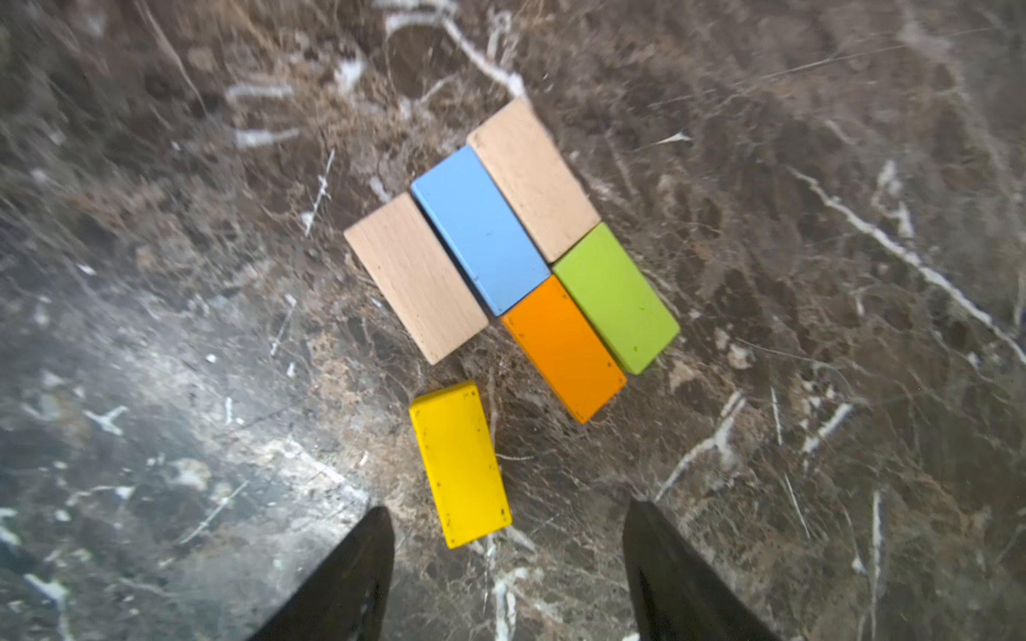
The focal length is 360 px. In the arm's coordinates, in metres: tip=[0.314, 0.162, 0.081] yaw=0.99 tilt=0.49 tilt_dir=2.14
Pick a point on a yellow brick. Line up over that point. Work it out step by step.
Yellow brick: pixel (458, 464)
Spot straight below the gripper: (484, 444)
Gap right in the picture ≈ -0.011 m
Gap up in the picture ≈ -0.007 m
Picture right, in the arm's axes = (cos(yaw), sin(yaw)) = (cos(0.99), sin(0.99)) = (0.549, 0.836)
Picture up, in the arm's axes = (-sin(yaw), cos(yaw)) = (-0.836, 0.549)
Move = gap right · picture right + gap up · picture up = -0.011 · (0.549, 0.836) + (-0.007) · (-0.836, 0.549) = (0.000, -0.013) m
Target = tip + move = (0.314, 0.162) + (0.000, -0.013) = (0.314, 0.149) m
Length of the move = √(0.000² + (-0.013)²) = 0.013 m
Lined up to begin with (within 0.02 m)? 0.013 < 0.02, so yes
